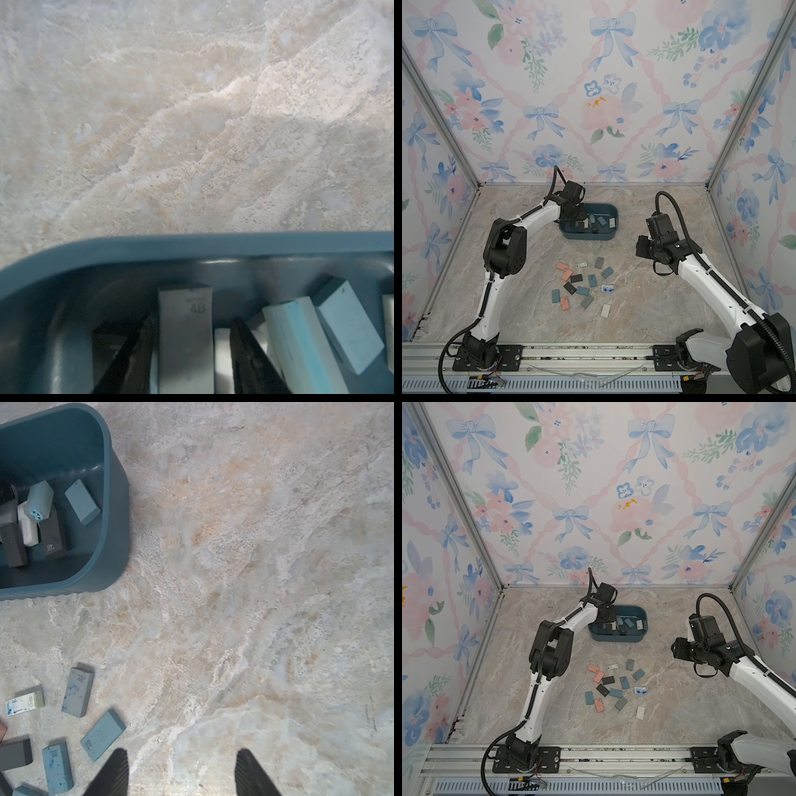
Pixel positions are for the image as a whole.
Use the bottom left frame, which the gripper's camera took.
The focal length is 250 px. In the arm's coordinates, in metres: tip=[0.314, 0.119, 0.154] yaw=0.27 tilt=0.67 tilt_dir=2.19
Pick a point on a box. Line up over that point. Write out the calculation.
Box: pixel (91, 580)
Going straight down, the gripper lands at: (224, 705)
Offset right in the picture: about -0.112 m
Offset up in the picture: about 0.104 m
Picture right, in the arm's axes = (cos(yaw), sin(yaw)) = (cos(0.27), sin(0.27)) = (0.964, 0.267)
Picture up, in the arm's axes = (-sin(yaw), cos(yaw)) = (-0.267, 0.964)
Move = offset right * picture right + offset up * picture up = -0.112 * (0.964, 0.267) + 0.104 * (-0.267, 0.964) = (-0.136, 0.070) m
Target = tip + move = (0.314, 0.119) + (-0.136, 0.070) = (0.178, 0.189) m
Length of the move = sqrt((-0.136)^2 + 0.070^2) = 0.153 m
Lined up before moving (within 0.02 m)? 0.153 >= 0.02, so no
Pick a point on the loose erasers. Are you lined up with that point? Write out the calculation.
Loose erasers: pixel (13, 756)
Going straight down, the gripper lands at: (224, 705)
Offset right in the picture: about -0.230 m
Offset up in the picture: about -0.060 m
Picture right, in the arm's axes = (cos(yaw), sin(yaw)) = (cos(0.27), sin(0.27)) = (0.964, 0.267)
Picture up, in the arm's axes = (-sin(yaw), cos(yaw)) = (-0.267, 0.964)
Move = offset right * picture right + offset up * picture up = -0.230 * (0.964, 0.267) + (-0.060) * (-0.267, 0.964) = (-0.206, -0.119) m
Target = tip + move = (0.314, 0.119) + (-0.206, -0.119) = (0.108, 0.000) m
Length of the move = sqrt((-0.206)^2 + (-0.119)^2) = 0.238 m
Lined up (within 0.02 m)? 0.238 >= 0.02, so no
